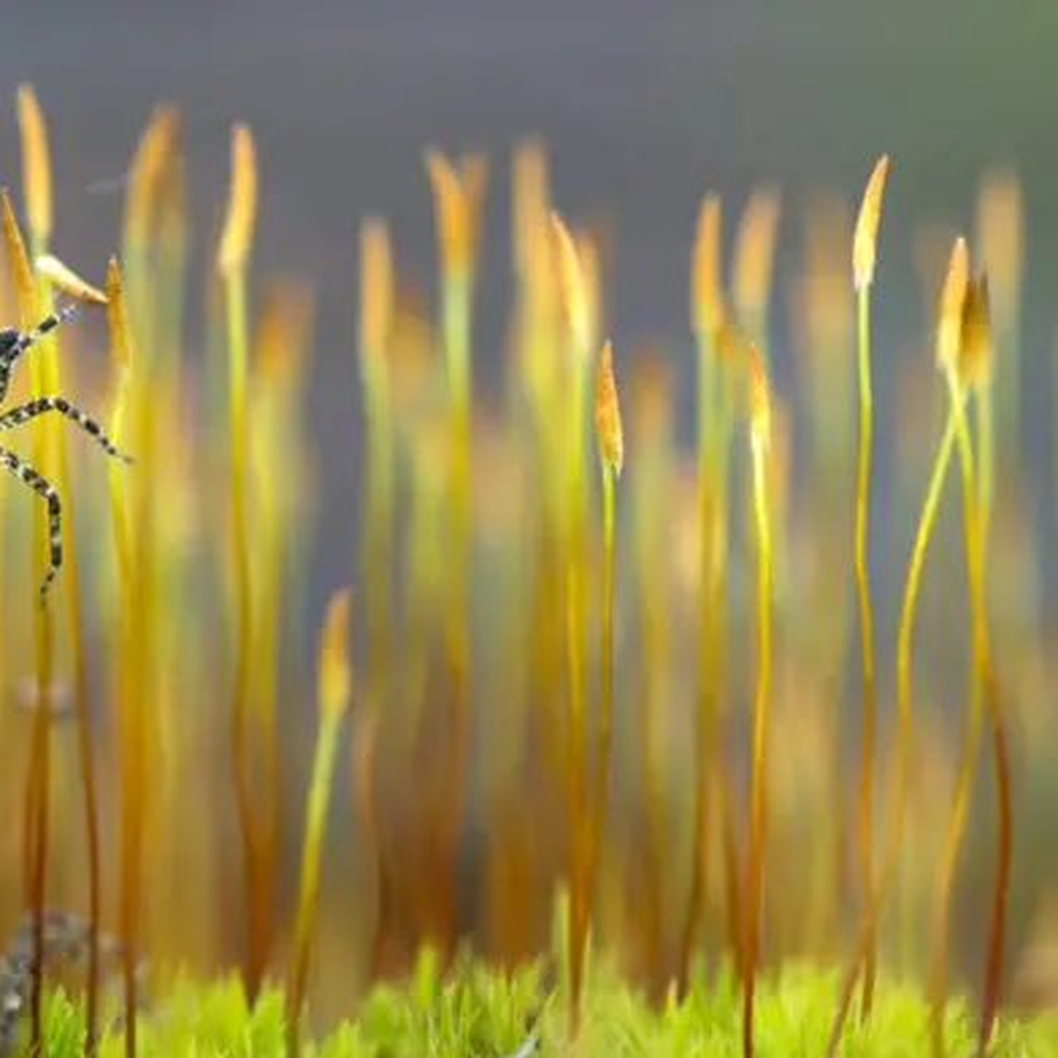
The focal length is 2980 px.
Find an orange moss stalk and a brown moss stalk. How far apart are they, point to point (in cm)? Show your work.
Orange moss stalk: at (74, 575), depth ≈ 8.7 cm
Brown moss stalk: at (905, 677), depth ≈ 8.2 cm
Offset in the image plane ≈ 2.3 cm
Depth offset = 8.7 − 8.2 = 0.5 cm
Total distance = √(offset in the image plane² + depth offset²) = √(2.3² + 0.5²) = 2.4 cm
